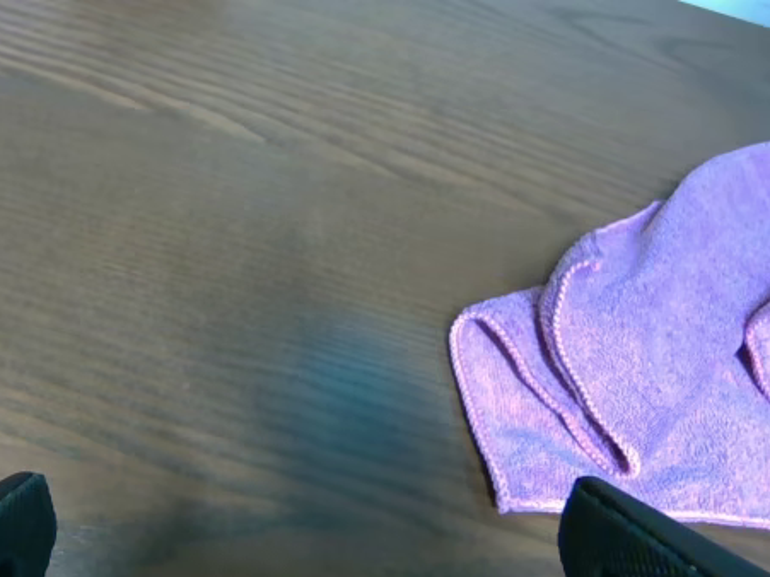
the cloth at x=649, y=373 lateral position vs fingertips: right: 16.2 centimetres
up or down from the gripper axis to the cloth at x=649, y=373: down
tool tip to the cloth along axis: 14.7 centimetres
